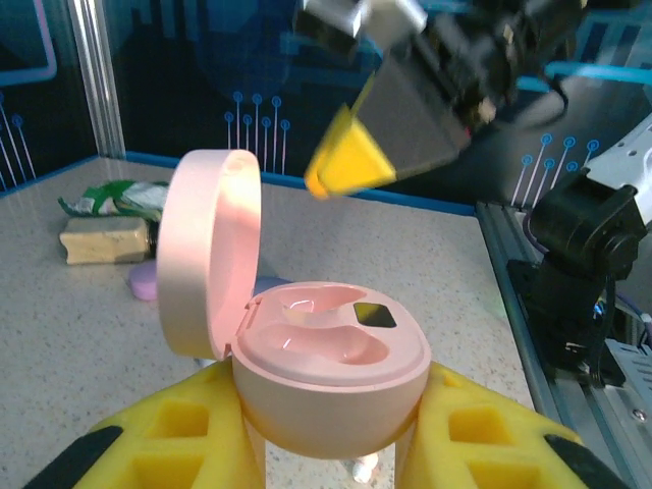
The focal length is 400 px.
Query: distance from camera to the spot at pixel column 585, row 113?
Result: 24.3 in
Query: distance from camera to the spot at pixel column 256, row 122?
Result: 29.1 in
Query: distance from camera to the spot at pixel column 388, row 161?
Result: 7.6 in
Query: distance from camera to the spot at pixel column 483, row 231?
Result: 24.4 in
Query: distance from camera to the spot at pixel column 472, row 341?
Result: 15.5 in
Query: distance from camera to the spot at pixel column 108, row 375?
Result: 12.6 in
